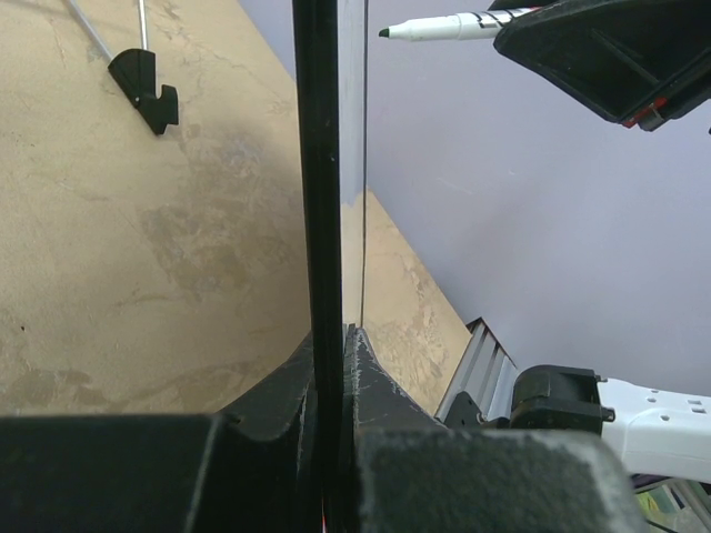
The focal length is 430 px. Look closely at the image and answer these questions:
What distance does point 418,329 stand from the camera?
1.725 feet

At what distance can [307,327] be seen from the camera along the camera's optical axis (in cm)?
38.1

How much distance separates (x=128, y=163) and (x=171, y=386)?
17.8cm

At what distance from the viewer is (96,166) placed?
0.31 meters

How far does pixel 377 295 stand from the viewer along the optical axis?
0.50 meters

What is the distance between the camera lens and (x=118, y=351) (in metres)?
0.25

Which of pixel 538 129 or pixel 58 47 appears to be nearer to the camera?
pixel 58 47

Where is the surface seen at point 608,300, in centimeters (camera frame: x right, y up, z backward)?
(33.9, -4.2, -59.4)

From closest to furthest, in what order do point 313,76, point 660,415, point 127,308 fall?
point 313,76 < point 127,308 < point 660,415

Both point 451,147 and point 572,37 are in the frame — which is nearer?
point 572,37

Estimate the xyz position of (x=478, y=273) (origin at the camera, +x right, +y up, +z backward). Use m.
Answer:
(0.175, -0.005, -0.656)

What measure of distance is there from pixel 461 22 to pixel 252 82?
0.44m

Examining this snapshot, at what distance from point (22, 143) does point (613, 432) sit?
0.46 m

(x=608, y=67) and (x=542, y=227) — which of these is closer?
(x=608, y=67)

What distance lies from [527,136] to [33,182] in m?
0.54

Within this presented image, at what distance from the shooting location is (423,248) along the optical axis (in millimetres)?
678

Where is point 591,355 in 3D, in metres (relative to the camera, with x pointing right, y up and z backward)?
(0.333, -0.125, -0.625)

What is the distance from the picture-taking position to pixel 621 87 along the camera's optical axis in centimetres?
20.0

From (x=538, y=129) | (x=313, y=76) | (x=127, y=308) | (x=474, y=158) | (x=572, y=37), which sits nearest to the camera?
(x=313, y=76)

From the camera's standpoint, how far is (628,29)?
17.8 cm

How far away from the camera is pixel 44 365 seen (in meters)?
0.22

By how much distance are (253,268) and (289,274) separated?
41 millimetres

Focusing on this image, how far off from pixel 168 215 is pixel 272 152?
194 mm
